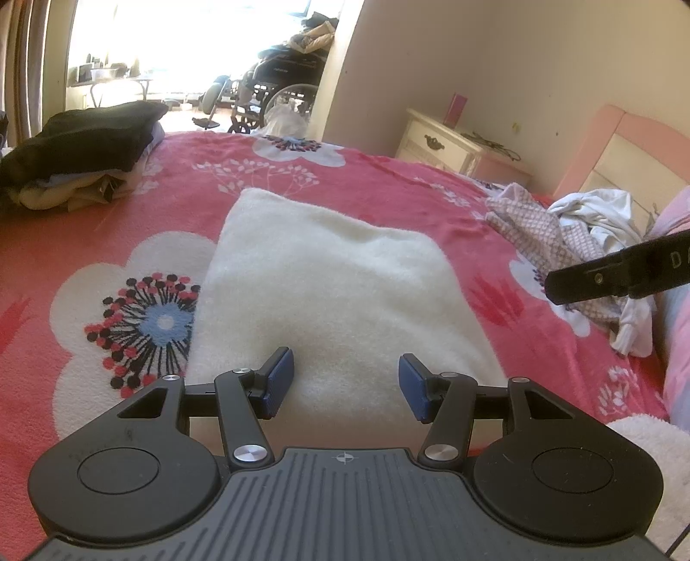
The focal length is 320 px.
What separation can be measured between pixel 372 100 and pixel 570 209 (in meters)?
1.174

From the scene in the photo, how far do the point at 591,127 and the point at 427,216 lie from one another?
1115 mm

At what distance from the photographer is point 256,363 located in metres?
0.151

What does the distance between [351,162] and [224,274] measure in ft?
1.655

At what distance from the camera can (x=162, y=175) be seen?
1.305 feet

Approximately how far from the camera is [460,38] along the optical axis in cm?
123.4

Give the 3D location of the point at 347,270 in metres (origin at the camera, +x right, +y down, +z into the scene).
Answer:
(0.000, -0.010, 0.235)

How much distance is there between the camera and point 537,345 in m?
0.359

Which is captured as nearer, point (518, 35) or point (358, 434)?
point (358, 434)

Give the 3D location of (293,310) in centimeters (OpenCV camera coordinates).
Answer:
(-3.2, 1.5, 18.7)

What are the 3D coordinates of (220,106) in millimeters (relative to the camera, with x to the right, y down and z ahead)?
(-929, -1299, 1979)

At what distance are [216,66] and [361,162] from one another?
106.72 inches

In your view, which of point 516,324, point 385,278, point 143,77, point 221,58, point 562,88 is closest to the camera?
point 385,278

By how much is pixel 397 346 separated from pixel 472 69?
5.814 feet

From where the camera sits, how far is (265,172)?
493 mm

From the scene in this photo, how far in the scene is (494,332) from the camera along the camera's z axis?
0.353 meters

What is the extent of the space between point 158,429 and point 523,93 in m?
1.736

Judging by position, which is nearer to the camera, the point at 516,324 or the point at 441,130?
the point at 516,324

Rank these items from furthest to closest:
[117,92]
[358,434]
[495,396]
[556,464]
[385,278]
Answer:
[117,92] → [385,278] → [358,434] → [495,396] → [556,464]

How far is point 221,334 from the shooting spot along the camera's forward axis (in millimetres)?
170

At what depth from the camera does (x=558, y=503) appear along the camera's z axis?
1.56 inches

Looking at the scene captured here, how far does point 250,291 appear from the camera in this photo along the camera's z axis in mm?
194

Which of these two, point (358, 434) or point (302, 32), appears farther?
point (302, 32)
